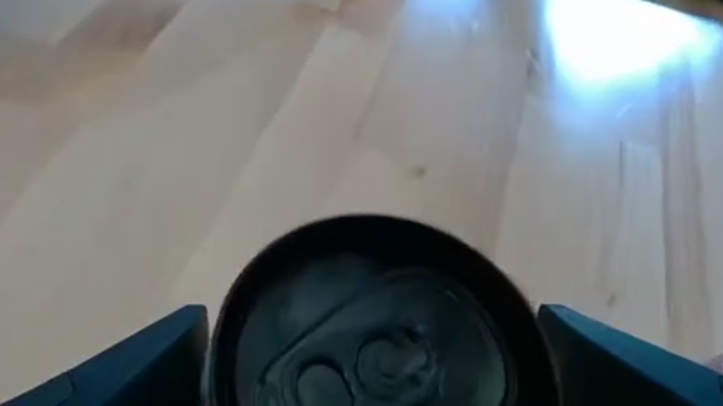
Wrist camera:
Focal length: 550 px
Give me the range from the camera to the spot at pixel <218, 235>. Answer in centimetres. 26.6 cm
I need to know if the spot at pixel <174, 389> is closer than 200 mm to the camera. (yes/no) yes
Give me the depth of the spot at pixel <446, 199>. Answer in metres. 0.310 m
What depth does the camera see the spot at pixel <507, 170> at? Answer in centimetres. 33.3 cm
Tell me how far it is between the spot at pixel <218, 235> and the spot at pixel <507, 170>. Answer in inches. 6.8 in
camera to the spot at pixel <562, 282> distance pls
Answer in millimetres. 292 mm
